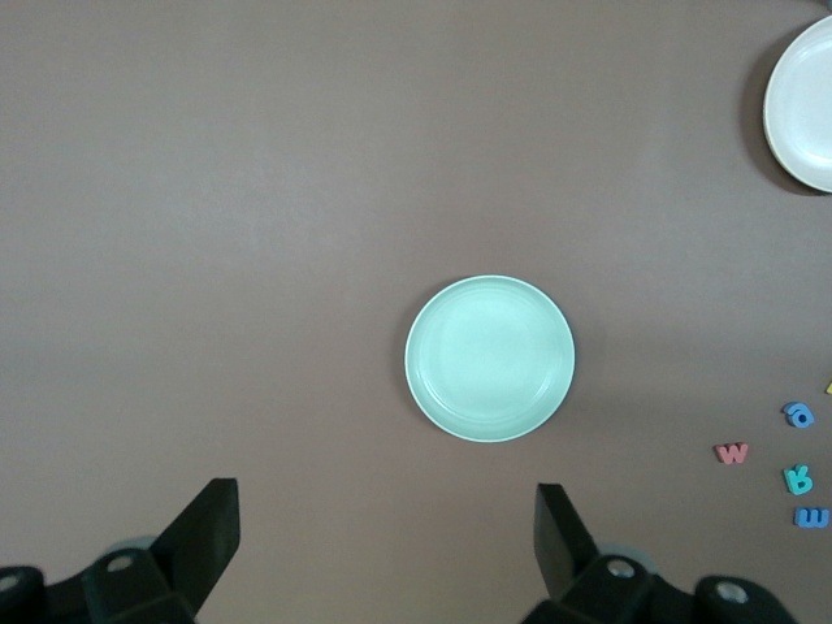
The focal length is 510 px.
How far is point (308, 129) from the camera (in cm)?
58.9
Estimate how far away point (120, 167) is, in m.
0.59
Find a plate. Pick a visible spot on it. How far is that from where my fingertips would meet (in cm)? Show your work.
Where the fingertips would meet: at (388, 508), depth ≈ 16.4 cm
Plate: at (489, 351), depth ≈ 61.1 cm
Forward = object depth − fingertip depth = 61.1 − 16.4 = 44.7 cm
Right of the fingertips ≈ 9.4 cm
Down from the fingertips ≈ -2.1 cm
Total distance = √(forward² + right² + down²) = √(44.7² + 9.4² + (-2.1)²) = 45.7 cm
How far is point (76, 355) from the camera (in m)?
0.62
